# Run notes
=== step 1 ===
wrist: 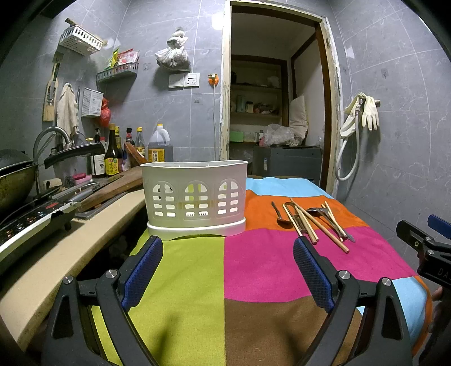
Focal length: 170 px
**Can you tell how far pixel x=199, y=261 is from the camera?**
Approximately 22.4 cm.

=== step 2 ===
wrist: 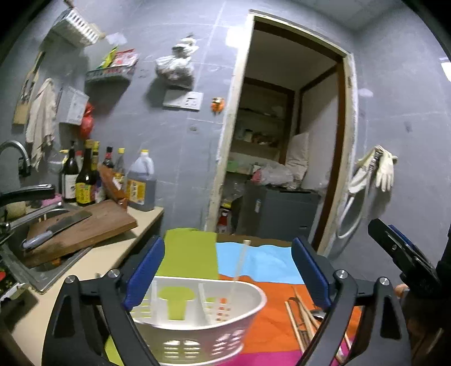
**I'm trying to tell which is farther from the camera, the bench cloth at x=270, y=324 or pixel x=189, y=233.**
Pixel x=189, y=233.

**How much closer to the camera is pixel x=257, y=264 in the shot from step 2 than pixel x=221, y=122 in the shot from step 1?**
45.2 cm.

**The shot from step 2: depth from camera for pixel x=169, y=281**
Approximately 18.0 cm.

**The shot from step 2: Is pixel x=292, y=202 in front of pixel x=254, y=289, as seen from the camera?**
No.

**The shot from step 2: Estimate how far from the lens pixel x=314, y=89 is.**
Approximately 145.2 cm.

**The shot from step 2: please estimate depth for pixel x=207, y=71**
Approximately 67.0 cm.

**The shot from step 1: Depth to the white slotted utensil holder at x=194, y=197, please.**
Approximately 27.0 cm.

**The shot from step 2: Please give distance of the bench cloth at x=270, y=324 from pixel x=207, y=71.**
Approximately 92.5 cm.

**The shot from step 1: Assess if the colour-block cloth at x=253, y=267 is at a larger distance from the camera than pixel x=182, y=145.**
No.

